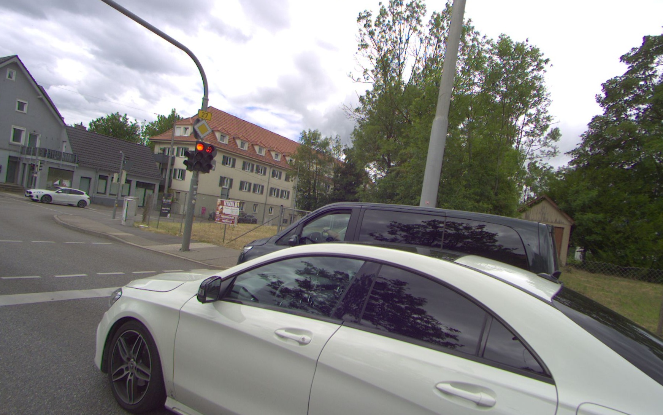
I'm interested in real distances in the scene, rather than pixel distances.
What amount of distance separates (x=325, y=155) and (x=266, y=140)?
72.0 ft

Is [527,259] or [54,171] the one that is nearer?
[527,259]

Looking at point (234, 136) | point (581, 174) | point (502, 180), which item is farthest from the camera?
point (234, 136)

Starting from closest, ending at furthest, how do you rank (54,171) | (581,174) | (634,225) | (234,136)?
(634,225), (581,174), (54,171), (234,136)

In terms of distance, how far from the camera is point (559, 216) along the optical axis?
2113 centimetres

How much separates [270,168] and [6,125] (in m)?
32.3

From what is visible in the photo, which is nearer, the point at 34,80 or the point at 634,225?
the point at 634,225

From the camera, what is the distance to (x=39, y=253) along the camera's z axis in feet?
26.9

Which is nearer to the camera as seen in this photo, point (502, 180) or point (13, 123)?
point (502, 180)

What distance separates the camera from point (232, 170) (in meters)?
54.0

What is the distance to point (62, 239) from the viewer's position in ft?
36.3

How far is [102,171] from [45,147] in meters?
5.70

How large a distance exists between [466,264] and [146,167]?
47.9 meters

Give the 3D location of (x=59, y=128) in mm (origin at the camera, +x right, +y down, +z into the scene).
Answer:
(-27840, -7722, 39213)

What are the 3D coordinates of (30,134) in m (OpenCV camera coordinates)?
(-29.39, -6.75, 37.37)

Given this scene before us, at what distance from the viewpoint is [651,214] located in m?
19.0

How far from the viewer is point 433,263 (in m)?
1.94

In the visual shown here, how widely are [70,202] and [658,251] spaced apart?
40.2 meters

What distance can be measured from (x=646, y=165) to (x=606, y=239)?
4.49 metres

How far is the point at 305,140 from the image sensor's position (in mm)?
43997

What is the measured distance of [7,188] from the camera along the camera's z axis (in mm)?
34752

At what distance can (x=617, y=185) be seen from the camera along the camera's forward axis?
20153 millimetres

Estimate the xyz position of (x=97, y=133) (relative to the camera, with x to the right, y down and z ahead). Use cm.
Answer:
(-3061, -925, 5005)
